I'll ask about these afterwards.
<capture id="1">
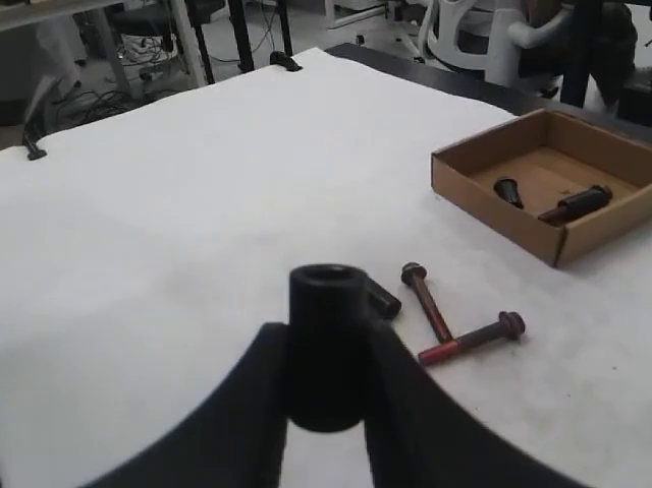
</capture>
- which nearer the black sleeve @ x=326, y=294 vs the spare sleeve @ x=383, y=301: The black sleeve.
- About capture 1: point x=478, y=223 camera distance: 45 centimeters.
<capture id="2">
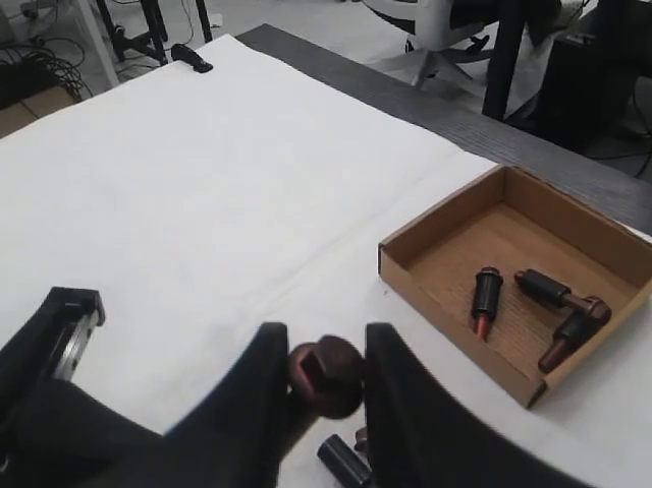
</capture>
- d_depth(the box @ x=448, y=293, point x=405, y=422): 32 centimeters.
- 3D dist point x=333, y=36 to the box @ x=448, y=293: 210 centimeters.
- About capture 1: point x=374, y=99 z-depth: 70 centimeters.
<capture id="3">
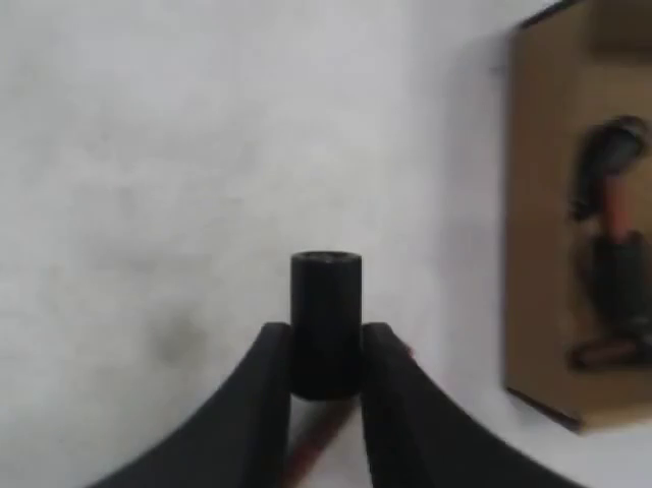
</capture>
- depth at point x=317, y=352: 11 centimeters.
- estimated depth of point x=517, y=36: 19 centimeters.
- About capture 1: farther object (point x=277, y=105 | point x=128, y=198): Point x=277, y=105.
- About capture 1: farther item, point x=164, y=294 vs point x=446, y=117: Point x=446, y=117.
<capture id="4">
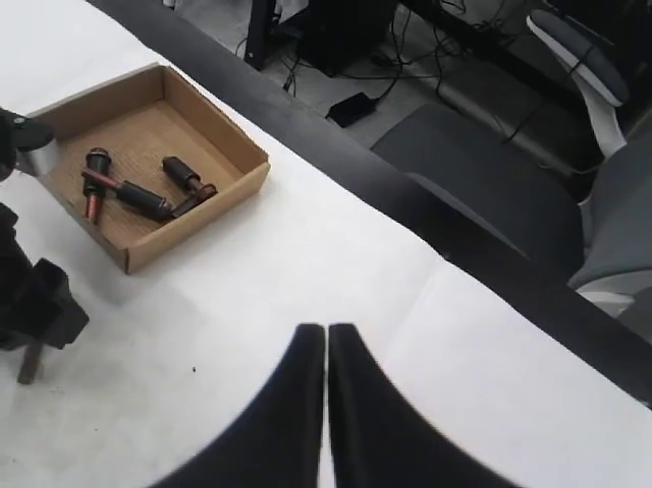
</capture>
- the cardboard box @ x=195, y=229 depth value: 43 centimeters.
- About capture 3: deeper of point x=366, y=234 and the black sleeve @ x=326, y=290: Point x=366, y=234.
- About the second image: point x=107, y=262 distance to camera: 44 centimeters.
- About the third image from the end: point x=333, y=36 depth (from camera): 229 centimeters.
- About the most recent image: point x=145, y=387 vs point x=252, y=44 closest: Point x=145, y=387.
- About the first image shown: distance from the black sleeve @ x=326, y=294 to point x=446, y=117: 57 centimeters.
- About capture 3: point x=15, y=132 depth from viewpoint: 15 centimeters.
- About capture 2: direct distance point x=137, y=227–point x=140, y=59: 203 centimeters.
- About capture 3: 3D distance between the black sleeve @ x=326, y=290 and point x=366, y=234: 8 centimeters.
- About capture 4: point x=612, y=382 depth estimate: 48 centimeters.
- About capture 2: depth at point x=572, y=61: 141 centimeters.
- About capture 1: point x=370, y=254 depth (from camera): 43 centimeters.
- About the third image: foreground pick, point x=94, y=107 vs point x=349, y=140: Point x=94, y=107.
